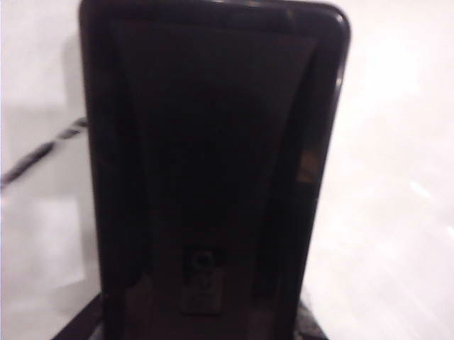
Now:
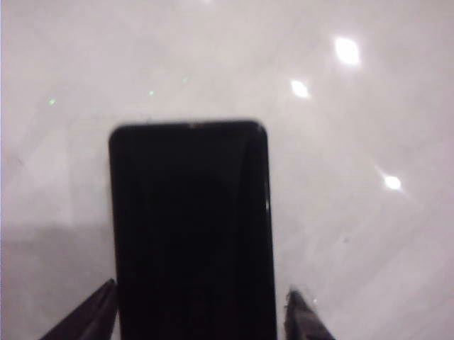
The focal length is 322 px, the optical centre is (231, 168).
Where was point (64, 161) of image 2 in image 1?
out of view
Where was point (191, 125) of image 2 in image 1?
moved
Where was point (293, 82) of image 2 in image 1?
out of view
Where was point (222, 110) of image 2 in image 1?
out of view
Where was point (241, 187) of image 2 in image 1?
moved
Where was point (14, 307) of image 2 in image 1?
out of view
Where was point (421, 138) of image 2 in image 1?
out of view
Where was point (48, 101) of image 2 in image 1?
out of view
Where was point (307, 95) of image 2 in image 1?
out of view
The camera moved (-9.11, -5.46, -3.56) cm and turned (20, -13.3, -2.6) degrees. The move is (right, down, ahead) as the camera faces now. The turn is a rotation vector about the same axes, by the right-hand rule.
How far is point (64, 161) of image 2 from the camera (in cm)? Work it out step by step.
In image 1: out of view, so can't triangulate
Depth: about 13.7 cm
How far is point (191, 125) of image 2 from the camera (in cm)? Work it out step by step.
In image 1: it moved, so can't triangulate
Depth: about 12.1 cm
